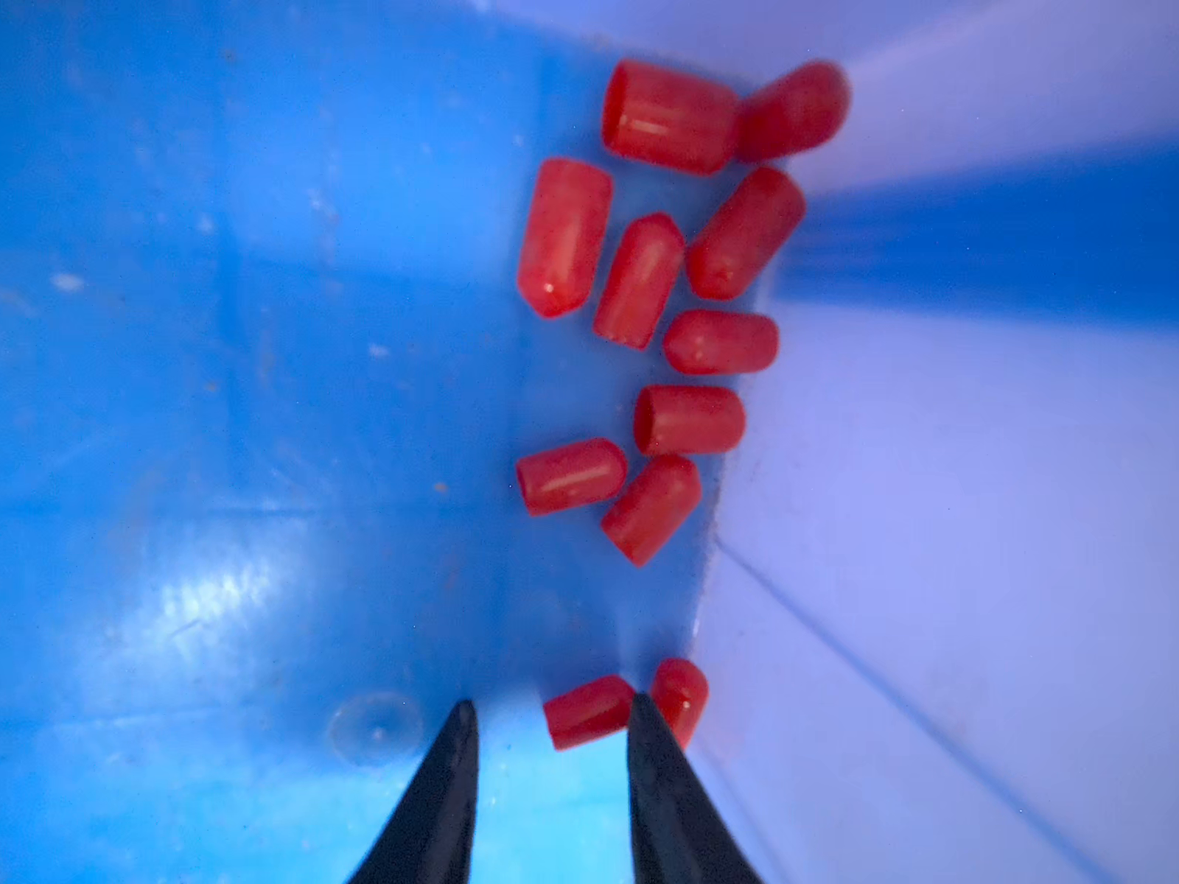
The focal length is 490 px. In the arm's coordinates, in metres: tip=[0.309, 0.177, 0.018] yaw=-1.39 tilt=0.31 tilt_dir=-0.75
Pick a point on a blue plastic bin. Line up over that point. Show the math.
Blue plastic bin: pixel (222, 376)
Where the gripper would land: (554, 709)
Error right in the image ≈ -0.048 m
Error up in the image ≈ 0.064 m
Image right, in the arm's axes = (cos(yaw), sin(yaw)) = (cos(-1.39), sin(-1.39)) = (0.180, -0.984)
Image up, in the arm's axes = (-sin(yaw), cos(yaw)) = (0.984, 0.180)
Move = error right * image right + error up * image up = -0.048 * (0.180, -0.984) + 0.064 * (0.984, 0.180) = (0.054, 0.059) m
Goal = tip + move = (0.309, 0.177) + (0.054, 0.059) = (0.363, 0.236) m
Length of the move = sqrt(0.054^2 + 0.059^2) = 0.080 m
Lined up before moving (within 0.02 m)? 0.080 >= 0.02, so no
